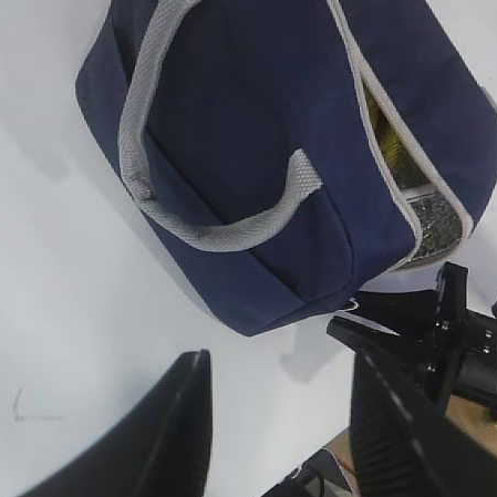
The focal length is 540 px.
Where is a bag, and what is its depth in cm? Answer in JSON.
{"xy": [251, 144], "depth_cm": 27.8}
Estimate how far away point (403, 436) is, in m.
0.082
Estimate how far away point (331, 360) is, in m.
0.471
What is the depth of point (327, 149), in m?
0.258
